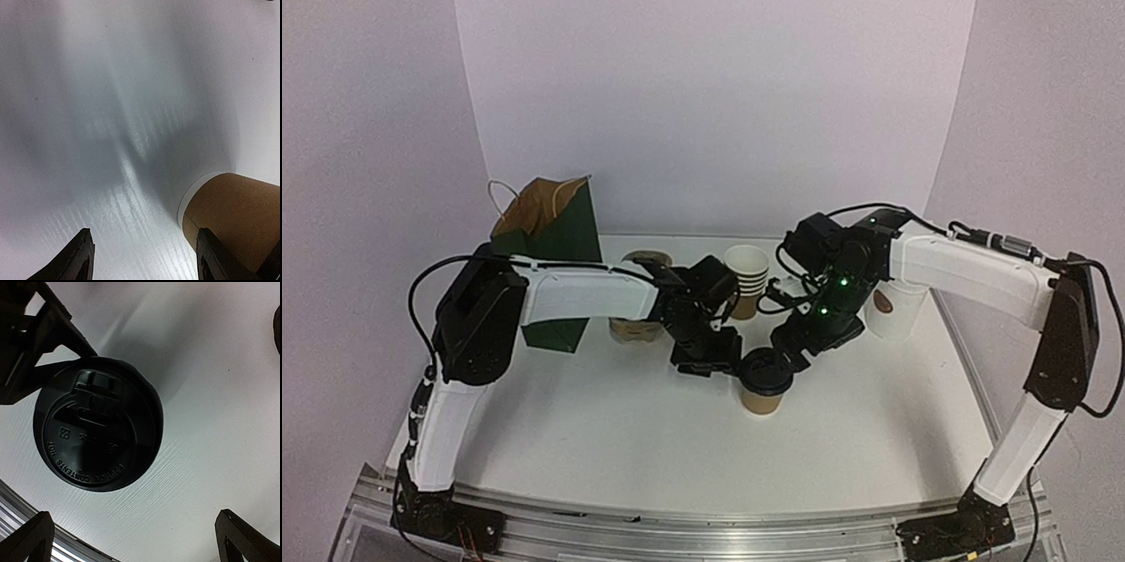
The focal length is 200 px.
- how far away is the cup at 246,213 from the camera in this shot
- 0.088 m
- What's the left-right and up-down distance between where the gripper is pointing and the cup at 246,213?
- Right by 0.051 m, up by 0.015 m
